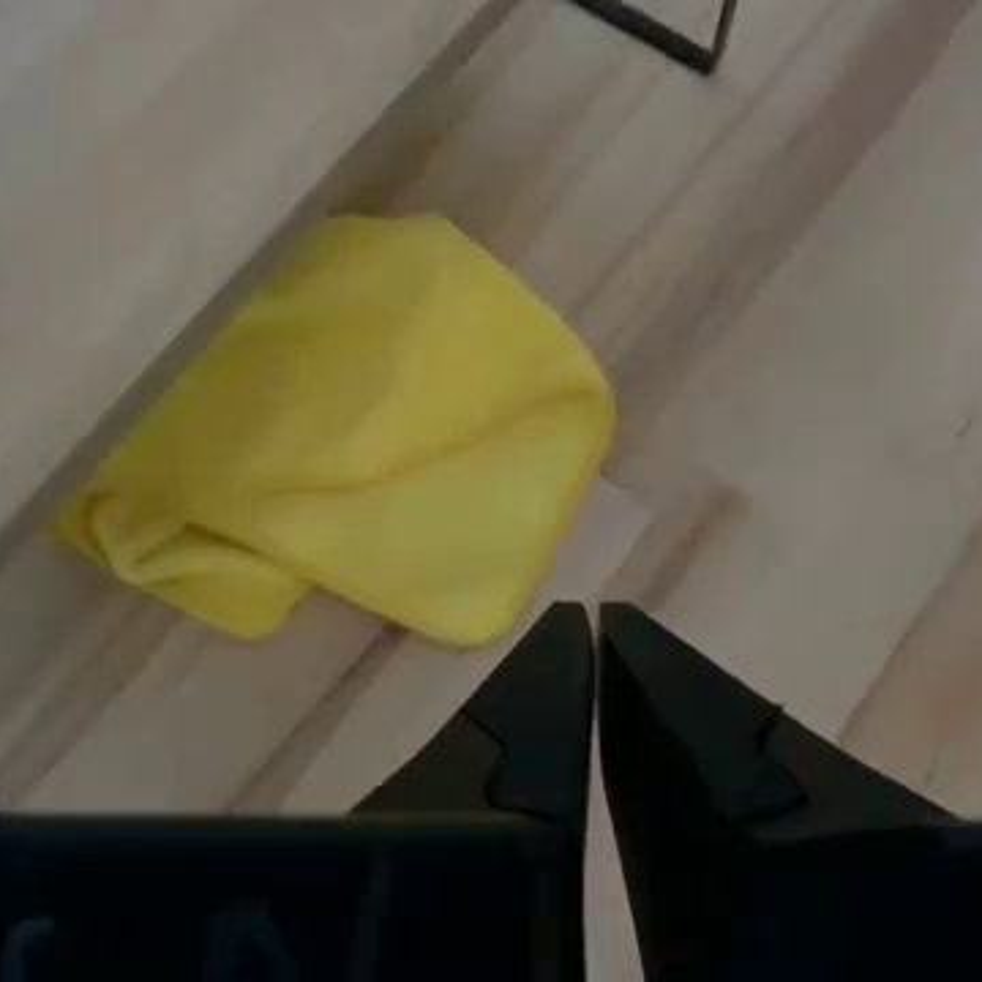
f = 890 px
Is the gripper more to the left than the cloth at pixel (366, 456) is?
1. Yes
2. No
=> 2
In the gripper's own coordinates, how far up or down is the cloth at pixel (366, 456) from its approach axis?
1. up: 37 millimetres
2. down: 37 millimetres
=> 2
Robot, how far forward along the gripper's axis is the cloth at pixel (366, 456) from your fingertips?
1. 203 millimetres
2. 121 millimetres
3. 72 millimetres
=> 1
